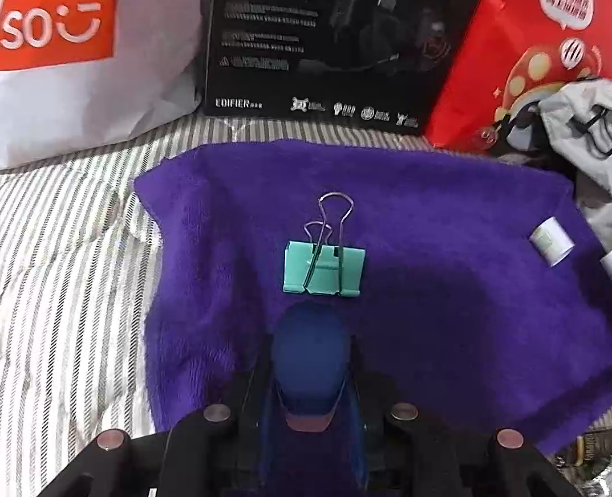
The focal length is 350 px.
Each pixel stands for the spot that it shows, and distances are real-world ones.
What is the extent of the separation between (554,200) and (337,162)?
0.220 metres

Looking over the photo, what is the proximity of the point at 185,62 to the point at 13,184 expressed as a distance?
0.168 meters

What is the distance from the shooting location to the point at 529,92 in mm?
260

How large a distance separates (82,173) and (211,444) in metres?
0.235

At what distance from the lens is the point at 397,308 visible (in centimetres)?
19.2

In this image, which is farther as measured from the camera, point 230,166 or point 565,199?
point 565,199

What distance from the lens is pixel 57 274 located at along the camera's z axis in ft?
0.553

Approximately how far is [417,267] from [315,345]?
13.1 cm

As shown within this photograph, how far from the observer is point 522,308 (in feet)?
0.688

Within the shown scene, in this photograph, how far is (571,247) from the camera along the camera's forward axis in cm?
22.5

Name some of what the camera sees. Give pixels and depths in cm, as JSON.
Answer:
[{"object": "purple towel", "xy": [428, 317], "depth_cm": 19.2}, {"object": "binder clip", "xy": [324, 267], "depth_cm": 18.3}, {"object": "small white roll", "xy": [552, 241], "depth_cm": 23.2}]

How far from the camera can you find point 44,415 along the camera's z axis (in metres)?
0.121

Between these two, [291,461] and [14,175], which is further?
[14,175]

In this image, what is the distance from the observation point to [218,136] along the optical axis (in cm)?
27.0

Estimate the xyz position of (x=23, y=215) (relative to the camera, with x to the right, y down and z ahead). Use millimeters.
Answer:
(-198, -24, 186)

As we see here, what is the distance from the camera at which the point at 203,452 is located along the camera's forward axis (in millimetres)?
62

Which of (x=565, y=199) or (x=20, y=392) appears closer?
(x=20, y=392)

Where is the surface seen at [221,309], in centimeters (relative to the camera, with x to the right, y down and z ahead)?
(-3.5, 2.5, 14.0)
